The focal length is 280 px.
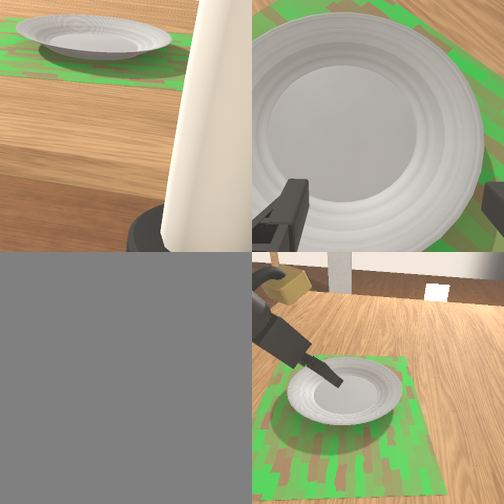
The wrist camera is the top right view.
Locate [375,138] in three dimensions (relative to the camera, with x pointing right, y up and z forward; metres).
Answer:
(-0.002, -0.010, 0.229)

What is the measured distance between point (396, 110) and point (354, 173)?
0.066 m

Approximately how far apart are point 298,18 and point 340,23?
55mm

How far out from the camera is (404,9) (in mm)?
297

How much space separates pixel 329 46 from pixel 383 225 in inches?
6.42

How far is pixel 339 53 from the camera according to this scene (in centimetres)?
25.5

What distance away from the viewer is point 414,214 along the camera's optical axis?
0.198 m

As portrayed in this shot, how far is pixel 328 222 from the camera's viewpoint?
0.193 m

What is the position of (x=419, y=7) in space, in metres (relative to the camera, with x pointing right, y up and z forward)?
(0.044, 0.126, 0.301)

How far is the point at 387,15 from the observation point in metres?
0.291

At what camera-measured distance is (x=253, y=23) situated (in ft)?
0.885

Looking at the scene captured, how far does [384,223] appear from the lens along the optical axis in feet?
0.638

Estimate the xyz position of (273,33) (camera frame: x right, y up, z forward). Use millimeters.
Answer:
(-94, 84, 240)

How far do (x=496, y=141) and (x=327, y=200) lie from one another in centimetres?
14.9

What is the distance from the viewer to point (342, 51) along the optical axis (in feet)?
0.840

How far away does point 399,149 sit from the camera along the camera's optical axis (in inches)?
8.94
